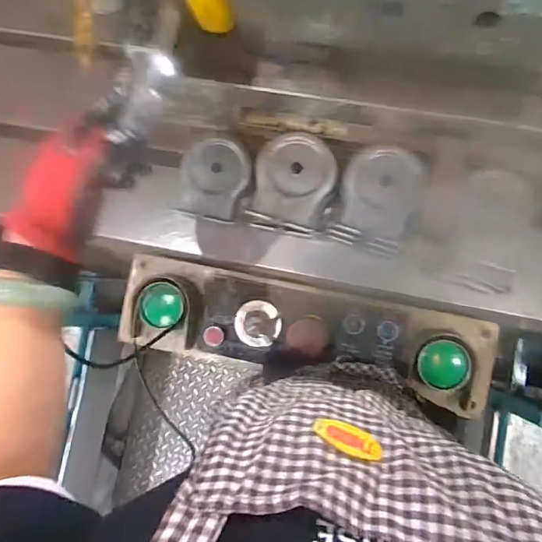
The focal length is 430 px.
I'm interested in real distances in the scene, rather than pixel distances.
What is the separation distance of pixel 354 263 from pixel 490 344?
0.223 m

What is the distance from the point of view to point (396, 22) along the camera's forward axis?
396mm

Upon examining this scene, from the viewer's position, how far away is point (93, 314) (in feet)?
3.708

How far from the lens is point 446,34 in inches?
15.56

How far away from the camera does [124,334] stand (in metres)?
0.690

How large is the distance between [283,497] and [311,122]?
0.478 metres

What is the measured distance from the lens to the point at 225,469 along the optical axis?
0.250 m

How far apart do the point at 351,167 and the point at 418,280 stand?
194 millimetres

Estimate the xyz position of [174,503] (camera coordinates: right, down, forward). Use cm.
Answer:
(-4.9, 12.0, 22.6)

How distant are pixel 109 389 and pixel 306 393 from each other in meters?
0.946

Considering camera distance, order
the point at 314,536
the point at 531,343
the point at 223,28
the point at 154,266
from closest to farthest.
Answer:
the point at 314,536
the point at 223,28
the point at 154,266
the point at 531,343

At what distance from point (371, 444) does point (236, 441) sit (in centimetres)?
8.8

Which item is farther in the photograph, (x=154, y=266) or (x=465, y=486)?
(x=154, y=266)

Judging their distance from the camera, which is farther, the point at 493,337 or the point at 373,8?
the point at 493,337

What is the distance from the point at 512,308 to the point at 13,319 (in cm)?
56.4

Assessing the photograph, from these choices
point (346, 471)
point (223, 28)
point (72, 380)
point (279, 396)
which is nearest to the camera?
point (346, 471)

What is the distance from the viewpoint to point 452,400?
57.1cm

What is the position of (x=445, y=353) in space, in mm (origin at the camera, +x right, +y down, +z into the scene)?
(242, 115, 579)

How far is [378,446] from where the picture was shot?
0.278m

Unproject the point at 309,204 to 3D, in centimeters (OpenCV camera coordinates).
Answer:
(5.0, -8.3, 54.1)

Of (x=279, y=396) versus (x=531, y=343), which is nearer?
(x=279, y=396)

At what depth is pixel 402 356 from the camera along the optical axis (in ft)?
1.973

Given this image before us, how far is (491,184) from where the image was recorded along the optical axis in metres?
0.538
